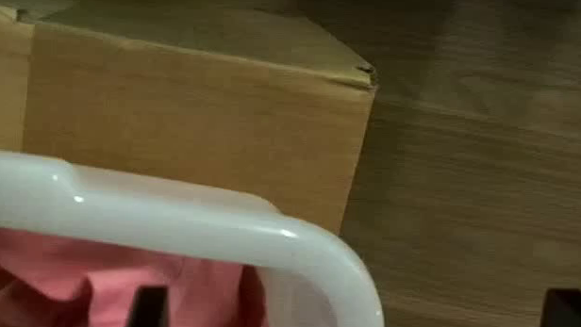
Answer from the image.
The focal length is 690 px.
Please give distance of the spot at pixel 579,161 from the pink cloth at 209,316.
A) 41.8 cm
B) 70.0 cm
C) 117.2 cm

A

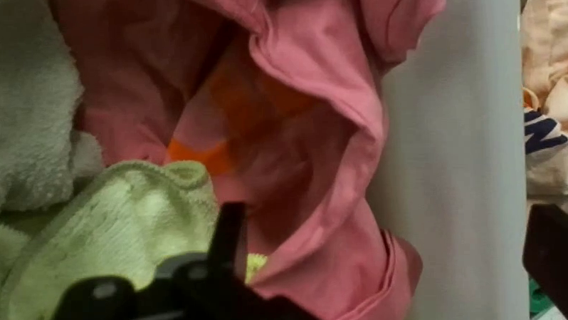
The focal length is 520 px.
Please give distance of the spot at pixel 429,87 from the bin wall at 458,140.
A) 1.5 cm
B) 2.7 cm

B

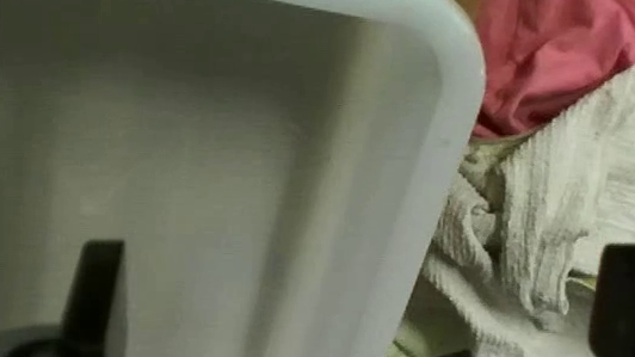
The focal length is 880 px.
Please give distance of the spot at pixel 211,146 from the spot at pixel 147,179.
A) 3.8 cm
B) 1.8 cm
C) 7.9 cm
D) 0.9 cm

A

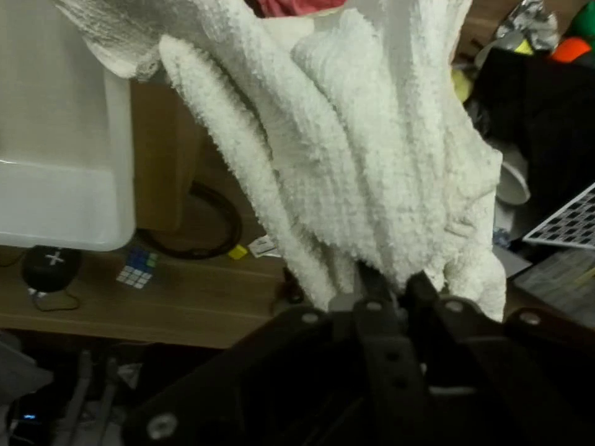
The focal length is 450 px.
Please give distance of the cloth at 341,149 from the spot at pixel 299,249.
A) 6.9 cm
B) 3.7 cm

B

